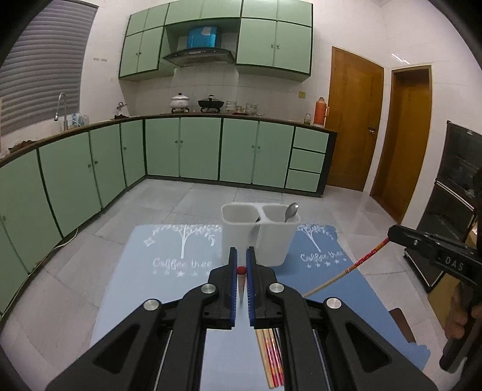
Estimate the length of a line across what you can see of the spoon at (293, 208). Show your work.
Physical size ~ 4.0 cm
Opposite edges: (285, 217), (298, 204)
Size in the image = sqrt((298 - 285)**2 + (217 - 204)**2) = 18 px
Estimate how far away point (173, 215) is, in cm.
144.9
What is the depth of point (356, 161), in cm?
227.5
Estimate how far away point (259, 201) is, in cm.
179.7
